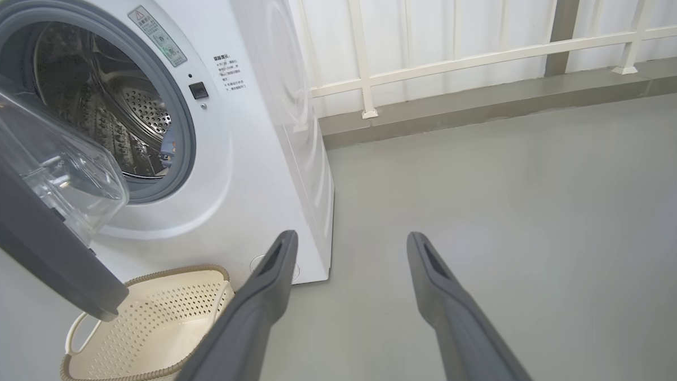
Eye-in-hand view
<question>Compare the white railing at (x=459, y=64) with the point at (x=542, y=262): which one is closer to the camera?</question>
<answer>the point at (x=542, y=262)</answer>
<question>I want to know how far the point at (x=465, y=57) is from the camera.</question>
<answer>109.5cm</answer>
<question>the depth at the point at (x=404, y=89)?</question>
<answer>120.9cm</answer>
<question>Check whether the distance from the camera to the point at (x=620, y=28) is below 200cm. (Y/N)</question>
<answer>Y</answer>
